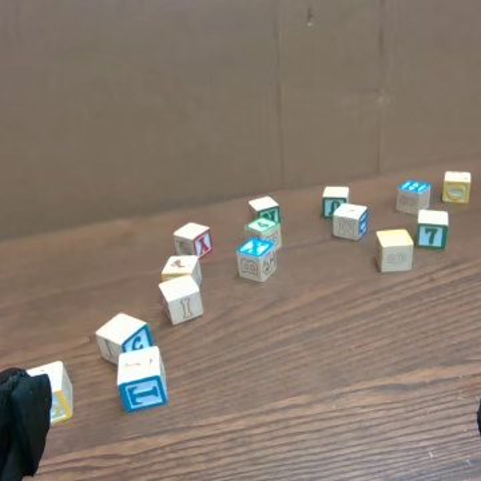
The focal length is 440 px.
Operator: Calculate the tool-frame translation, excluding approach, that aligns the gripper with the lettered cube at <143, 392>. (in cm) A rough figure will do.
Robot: left 7 and down 16
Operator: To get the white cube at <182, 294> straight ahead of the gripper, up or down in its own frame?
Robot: down
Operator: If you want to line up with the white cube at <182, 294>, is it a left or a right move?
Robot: left
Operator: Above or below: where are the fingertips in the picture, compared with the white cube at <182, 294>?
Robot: below
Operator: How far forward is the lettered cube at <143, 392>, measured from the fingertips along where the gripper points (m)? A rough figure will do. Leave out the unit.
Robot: 0.16
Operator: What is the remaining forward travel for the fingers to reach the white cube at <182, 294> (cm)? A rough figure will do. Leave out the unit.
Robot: 25
